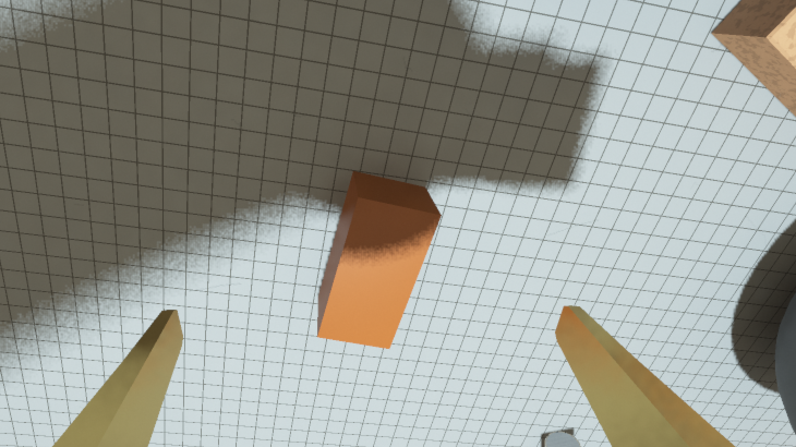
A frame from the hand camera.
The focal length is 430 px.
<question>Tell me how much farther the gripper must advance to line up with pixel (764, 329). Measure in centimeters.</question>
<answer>about 7.5 centimetres</answer>
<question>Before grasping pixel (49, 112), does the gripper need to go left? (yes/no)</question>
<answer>yes</answer>
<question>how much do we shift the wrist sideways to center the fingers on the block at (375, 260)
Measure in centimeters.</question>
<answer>0.6 centimetres to the right</answer>
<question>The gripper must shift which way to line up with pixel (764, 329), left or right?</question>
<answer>right</answer>
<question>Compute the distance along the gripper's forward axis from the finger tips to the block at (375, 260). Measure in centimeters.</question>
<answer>about 4.9 centimetres</answer>
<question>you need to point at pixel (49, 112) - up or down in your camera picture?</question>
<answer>up</answer>
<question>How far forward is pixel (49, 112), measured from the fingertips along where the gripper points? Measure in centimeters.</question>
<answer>about 7.5 centimetres</answer>
